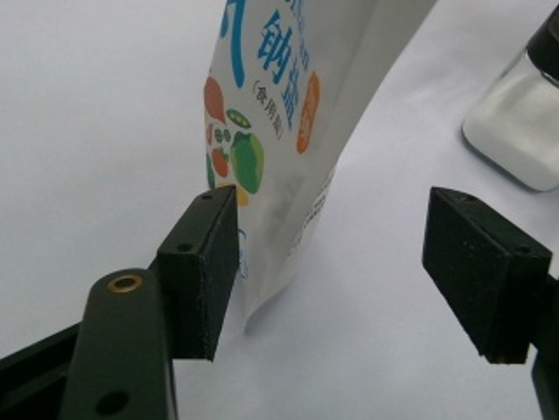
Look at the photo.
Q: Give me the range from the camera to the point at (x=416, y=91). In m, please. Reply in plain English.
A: In camera coordinates, the point at (x=416, y=91) has a depth of 0.267 meters.
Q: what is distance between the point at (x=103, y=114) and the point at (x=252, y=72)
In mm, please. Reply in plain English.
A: The distance from the point at (x=103, y=114) to the point at (x=252, y=72) is 135 millimeters.
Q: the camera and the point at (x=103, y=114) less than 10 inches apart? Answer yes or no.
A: Yes.
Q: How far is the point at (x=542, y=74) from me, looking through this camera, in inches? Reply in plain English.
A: The z-distance from the camera to the point at (x=542, y=74) is 7.4 inches.
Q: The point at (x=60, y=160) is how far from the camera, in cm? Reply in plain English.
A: The point at (x=60, y=160) sits 18.7 centimeters from the camera.
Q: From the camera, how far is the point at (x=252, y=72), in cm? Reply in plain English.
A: The estimated depth of the point at (x=252, y=72) from the camera is 10.4 centimeters.
